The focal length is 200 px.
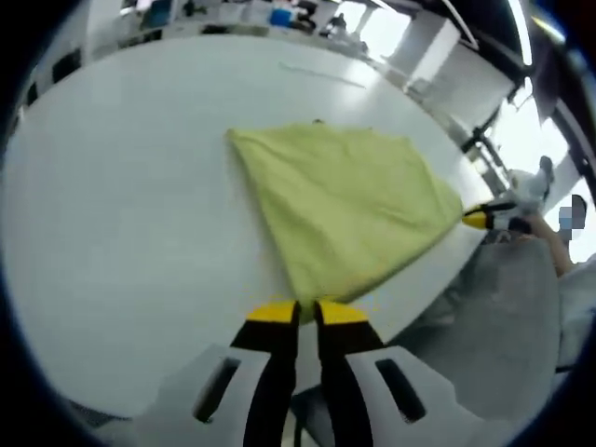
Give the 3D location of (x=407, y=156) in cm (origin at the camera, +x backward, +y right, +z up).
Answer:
(-32.6, 19.2, 11.6)

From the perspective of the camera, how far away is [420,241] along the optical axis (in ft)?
0.70

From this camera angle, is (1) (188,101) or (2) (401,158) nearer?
(1) (188,101)

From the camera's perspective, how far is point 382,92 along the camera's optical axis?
0.58 metres

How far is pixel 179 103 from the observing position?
21.1 centimetres

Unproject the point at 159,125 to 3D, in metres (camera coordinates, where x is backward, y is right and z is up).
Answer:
(-0.179, -0.184, 0.118)

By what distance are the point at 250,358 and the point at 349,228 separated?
0.15 m

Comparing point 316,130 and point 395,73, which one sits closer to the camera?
point 316,130

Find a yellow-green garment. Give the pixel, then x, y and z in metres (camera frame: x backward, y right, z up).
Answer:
(345, 200), at (-0.205, 0.041, 0.019)

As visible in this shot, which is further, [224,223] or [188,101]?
[188,101]

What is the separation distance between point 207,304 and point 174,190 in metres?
0.10

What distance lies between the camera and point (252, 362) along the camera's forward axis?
0.06 meters

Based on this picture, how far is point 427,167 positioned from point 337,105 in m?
0.22

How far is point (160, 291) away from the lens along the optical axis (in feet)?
0.35

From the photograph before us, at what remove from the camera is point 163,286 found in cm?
10.8

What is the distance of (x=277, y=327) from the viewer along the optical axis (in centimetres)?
8.2

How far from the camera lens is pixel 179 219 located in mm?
138

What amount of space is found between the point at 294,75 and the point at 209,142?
33.3 centimetres

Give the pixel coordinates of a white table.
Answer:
(121, 205)
